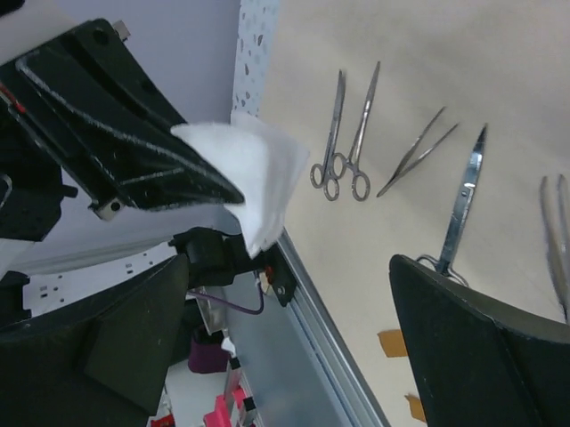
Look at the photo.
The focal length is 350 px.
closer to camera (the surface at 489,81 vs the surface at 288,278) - the surface at 489,81
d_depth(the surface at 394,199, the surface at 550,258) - 10.6 cm
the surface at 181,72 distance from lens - 61.6 cm
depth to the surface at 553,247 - 19.3 cm
